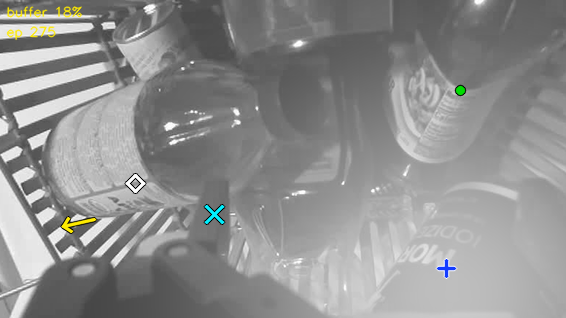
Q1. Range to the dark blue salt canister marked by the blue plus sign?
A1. 10.5 in, roughly.

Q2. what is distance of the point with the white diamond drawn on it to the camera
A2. The depth is 10.2 in.

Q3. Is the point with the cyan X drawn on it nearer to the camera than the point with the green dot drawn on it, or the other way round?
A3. The point with the cyan X drawn on it, it seems.

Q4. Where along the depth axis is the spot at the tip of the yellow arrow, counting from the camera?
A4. That's 13.7 in.

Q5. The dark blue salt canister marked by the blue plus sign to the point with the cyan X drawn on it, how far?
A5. Just about 6.7 in.

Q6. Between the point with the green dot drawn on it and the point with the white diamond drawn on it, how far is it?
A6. About 6.1 in.

